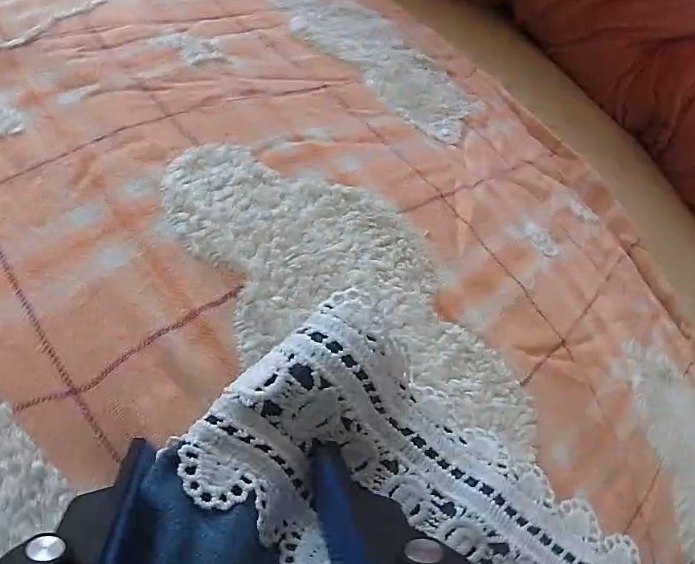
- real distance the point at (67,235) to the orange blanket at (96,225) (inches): 0.4
